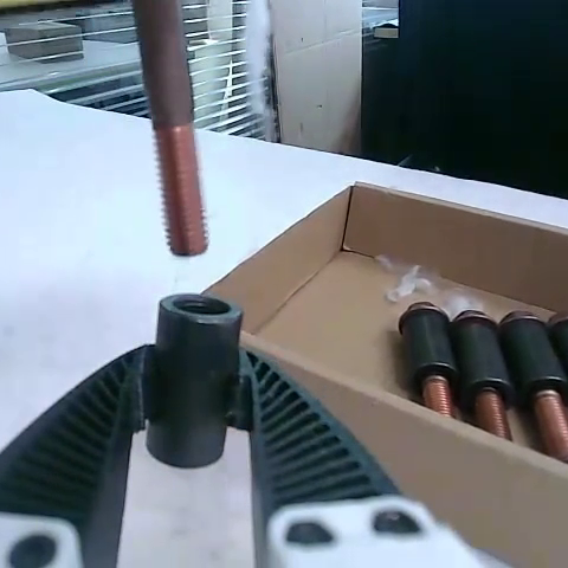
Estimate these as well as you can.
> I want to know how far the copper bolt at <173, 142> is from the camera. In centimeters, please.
Roughly 10.4cm.
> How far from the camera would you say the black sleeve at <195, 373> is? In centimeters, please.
Roughly 11.6cm.
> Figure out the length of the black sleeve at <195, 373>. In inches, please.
Roughly 1.6in.
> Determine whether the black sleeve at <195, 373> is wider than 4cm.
Nope.
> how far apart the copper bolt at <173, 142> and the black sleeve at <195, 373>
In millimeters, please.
Roughly 49mm.
